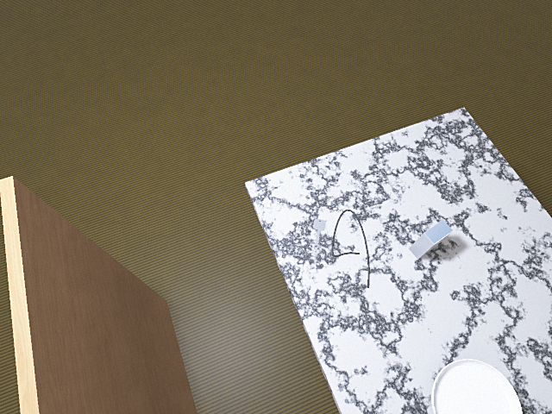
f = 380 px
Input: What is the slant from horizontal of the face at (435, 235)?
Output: 0 degrees
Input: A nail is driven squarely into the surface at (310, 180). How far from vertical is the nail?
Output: 0 degrees
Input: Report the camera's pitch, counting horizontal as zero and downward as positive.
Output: 64 degrees
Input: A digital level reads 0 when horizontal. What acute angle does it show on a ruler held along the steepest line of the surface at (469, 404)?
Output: 0 degrees
